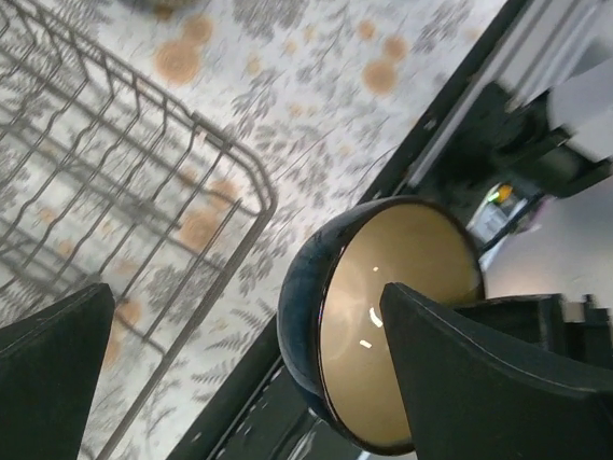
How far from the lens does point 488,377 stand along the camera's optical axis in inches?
3.42

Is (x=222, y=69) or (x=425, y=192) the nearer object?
(x=222, y=69)

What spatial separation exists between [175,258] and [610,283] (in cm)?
51.2

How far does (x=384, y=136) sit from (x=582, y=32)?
31.3cm

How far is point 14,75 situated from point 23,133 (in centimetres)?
5.6

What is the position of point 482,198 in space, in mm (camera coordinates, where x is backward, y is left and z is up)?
(-541, -195, 35)

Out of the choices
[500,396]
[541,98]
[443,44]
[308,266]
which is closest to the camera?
[500,396]

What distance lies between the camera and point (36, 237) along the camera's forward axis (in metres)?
0.398

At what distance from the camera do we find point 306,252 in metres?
0.225

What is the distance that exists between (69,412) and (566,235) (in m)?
0.594

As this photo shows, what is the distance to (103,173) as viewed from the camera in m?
0.418

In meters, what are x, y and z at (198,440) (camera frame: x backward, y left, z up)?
(-0.433, 0.103, -0.201)

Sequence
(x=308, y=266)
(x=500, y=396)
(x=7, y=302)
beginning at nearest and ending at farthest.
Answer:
1. (x=500, y=396)
2. (x=308, y=266)
3. (x=7, y=302)

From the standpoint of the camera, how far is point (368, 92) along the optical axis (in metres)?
0.519

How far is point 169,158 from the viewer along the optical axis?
1.455ft

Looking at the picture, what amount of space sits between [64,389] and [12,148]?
38.1 centimetres

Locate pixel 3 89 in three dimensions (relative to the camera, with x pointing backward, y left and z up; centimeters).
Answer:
(-40.0, 28.2, 13.1)

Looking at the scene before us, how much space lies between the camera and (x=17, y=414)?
8.3cm

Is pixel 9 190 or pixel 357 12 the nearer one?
pixel 9 190

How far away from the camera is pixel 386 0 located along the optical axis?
535 millimetres

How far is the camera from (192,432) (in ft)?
1.418

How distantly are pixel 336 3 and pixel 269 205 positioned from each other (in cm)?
24.0
